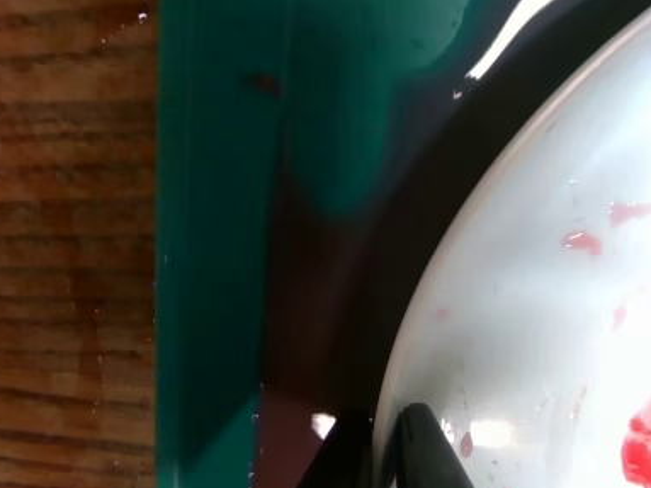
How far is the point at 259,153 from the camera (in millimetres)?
93

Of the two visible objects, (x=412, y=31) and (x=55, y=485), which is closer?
(x=412, y=31)

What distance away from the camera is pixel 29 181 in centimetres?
9.7

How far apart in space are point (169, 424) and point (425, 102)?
0.251 ft

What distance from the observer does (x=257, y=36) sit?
0.285ft

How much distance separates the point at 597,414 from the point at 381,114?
2.78 inches

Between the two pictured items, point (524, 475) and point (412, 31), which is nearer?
point (412, 31)

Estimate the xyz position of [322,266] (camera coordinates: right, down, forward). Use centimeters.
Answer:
(0.0, 0.4, 9.7)

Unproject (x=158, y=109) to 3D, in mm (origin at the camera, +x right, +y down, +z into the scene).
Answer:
(-26, -22, 91)

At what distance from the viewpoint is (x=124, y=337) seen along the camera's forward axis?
104 mm

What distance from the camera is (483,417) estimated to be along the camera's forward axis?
0.10 m

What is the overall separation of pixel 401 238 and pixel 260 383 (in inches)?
1.53

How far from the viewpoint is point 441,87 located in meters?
0.09

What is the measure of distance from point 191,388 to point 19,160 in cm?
4.9

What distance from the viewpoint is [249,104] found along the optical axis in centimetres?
9.0

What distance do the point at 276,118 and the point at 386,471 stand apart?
0.06 metres

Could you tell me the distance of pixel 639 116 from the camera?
84 mm

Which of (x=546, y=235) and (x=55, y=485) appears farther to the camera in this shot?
(x=55, y=485)

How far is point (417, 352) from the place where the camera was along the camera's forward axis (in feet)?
0.32

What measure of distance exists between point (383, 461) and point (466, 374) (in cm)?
2.1

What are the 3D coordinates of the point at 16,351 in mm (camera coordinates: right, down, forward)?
(-56, 19, 107)
